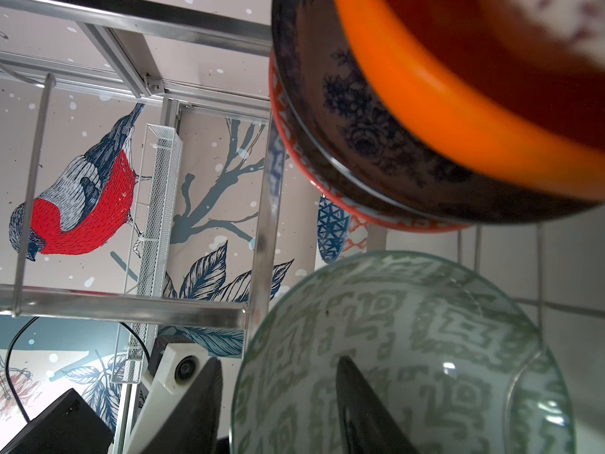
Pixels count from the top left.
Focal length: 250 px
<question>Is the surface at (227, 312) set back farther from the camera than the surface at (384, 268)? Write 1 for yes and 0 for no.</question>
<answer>1</answer>
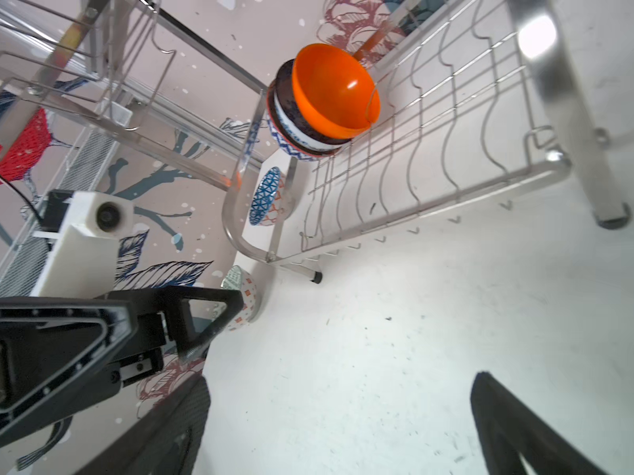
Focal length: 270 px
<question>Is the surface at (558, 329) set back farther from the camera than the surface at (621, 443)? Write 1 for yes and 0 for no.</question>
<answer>1</answer>
